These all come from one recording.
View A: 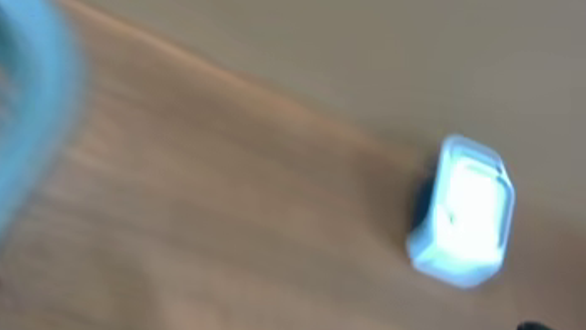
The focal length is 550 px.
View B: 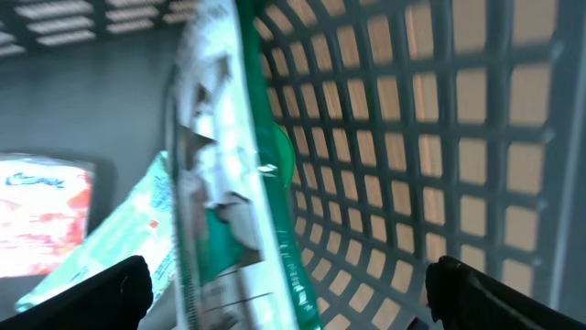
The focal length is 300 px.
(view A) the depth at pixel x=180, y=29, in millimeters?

roughly 618 millimeters

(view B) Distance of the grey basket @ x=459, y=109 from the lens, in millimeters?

roughly 149 millimeters

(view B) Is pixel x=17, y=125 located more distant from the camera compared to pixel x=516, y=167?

yes

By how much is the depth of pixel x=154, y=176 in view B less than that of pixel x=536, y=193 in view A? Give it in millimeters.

539 millimeters

